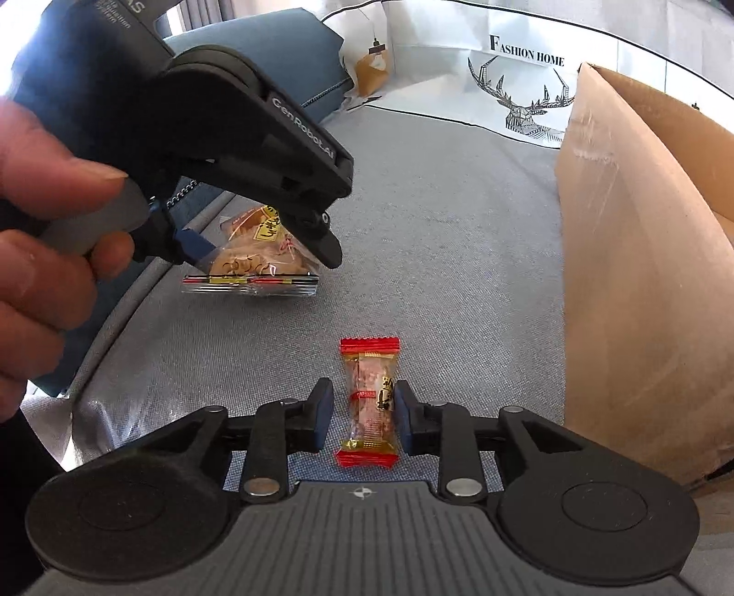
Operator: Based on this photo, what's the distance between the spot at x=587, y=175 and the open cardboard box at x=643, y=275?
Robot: 132 millimeters.
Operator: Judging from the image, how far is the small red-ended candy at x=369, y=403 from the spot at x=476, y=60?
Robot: 546 millimeters.
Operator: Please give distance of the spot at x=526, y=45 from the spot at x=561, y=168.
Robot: 299 millimeters.
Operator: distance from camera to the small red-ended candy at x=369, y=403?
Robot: 130 millimeters.
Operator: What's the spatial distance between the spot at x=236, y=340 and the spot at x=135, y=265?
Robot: 117 millimeters.
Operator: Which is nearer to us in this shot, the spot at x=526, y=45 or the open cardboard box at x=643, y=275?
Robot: The open cardboard box at x=643, y=275.
